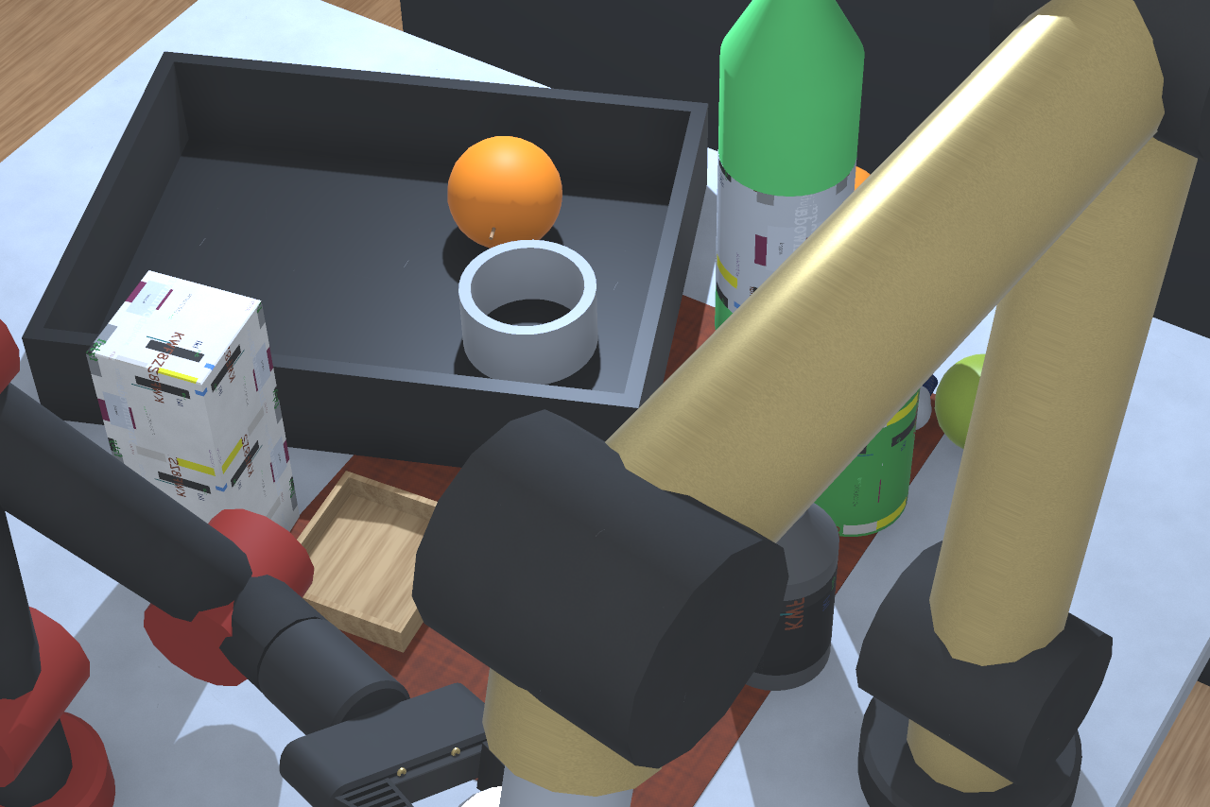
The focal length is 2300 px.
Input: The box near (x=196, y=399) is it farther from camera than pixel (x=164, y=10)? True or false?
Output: false
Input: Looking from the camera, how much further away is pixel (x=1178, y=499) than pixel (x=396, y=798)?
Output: 1.0 ft
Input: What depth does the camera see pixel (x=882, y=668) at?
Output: 4.0 ft
